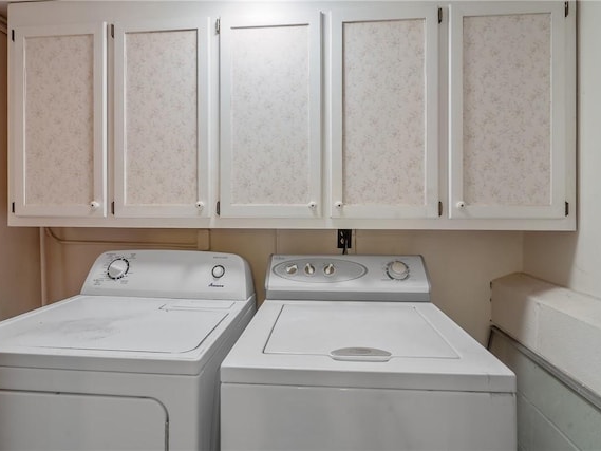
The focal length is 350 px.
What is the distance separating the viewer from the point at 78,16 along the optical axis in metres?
1.54

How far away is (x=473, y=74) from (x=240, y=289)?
129cm

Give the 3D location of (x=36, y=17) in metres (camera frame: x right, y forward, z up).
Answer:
(-1.15, 1.56, 0.90)

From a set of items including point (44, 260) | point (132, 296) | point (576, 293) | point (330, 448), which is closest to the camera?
point (330, 448)

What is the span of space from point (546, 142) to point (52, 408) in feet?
6.08

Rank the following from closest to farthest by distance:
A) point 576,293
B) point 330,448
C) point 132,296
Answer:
point 330,448 < point 576,293 < point 132,296

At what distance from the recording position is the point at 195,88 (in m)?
1.48

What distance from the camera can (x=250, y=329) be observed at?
3.78 feet

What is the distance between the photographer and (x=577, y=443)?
113cm

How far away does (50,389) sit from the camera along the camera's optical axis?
977 millimetres

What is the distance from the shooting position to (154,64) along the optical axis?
1.50m

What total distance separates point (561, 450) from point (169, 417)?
131cm

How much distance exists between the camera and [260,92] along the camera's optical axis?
1.45 m

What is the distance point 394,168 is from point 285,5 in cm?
80

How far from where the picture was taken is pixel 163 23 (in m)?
1.48

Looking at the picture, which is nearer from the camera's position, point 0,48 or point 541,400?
point 541,400

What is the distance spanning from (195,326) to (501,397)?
0.90m

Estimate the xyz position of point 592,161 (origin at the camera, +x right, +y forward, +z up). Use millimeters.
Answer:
(1043, 1251, 231)

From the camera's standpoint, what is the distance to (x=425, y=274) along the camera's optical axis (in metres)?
1.55

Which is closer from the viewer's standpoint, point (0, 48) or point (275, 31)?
point (275, 31)

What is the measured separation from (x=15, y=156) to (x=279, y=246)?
1.23 metres

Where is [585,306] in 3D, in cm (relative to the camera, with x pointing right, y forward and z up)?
(95, 117, -27)
